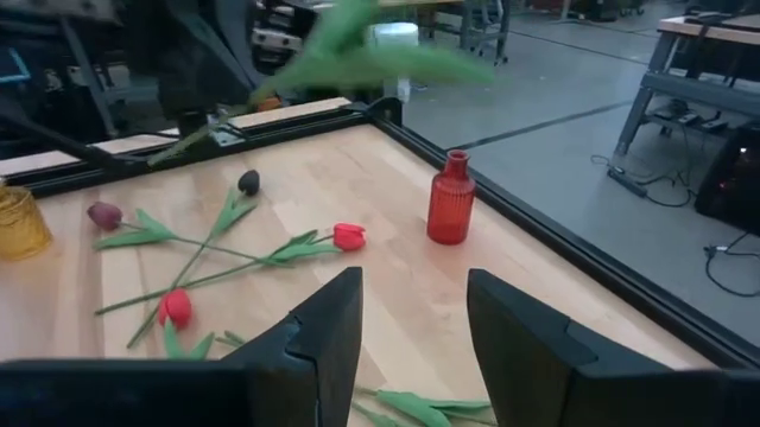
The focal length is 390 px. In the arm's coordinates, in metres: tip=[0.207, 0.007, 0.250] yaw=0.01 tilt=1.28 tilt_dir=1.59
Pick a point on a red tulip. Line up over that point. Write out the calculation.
Red tulip: at (349, 241)
Going straight down, the gripper lands: below the picture
Gap right in the picture ≈ -0.066 m
Gap up in the picture ≈ 0.315 m
Picture right, in the arm's axes = (cos(yaw), sin(yaw)) = (cos(0.01), sin(0.01)) = (1.000, 0.010)
Picture up, in the arm's axes = (-sin(yaw), cos(yaw)) = (-0.010, 1.000)
Move = gap right × picture right + gap up × picture up = -0.066 × (1.000, 0.010) + 0.315 × (-0.010, 1.000) = (-0.069, 0.314) m
Goal = tip + move = (0.207, 0.007) + (-0.069, 0.314) = (0.138, 0.321) m
Length of the move = √((-0.069)² + 0.314²) = 0.321 m
Already lined up (within 0.02 m)? 0.321 ≥ 0.02, so no
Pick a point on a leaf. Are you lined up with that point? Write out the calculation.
Leaf: at (407, 402)
Going straight down, the gripper lands: below the picture
Gap right in the picture ≈ 0.000 m
Gap up in the picture ≈ 0.100 m
Picture right, in the arm's axes = (cos(yaw), sin(yaw)) = (cos(0.01), sin(0.01)) = (1.000, 0.010)
Picture up, in the arm's axes = (-sin(yaw), cos(yaw)) = (-0.010, 1.000)
Move = gap right × picture right + gap up × picture up = 0.000 × (1.000, 0.010) + 0.100 × (-0.010, 1.000) = (-0.001, 0.100) m
Goal = tip + move = (0.207, 0.007) + (-0.001, 0.100) = (0.206, 0.107) m
Length of the move = √((-0.001)² + 0.100²) = 0.100 m
Lined up (within 0.02 m)? 0.100 ≥ 0.02, so no
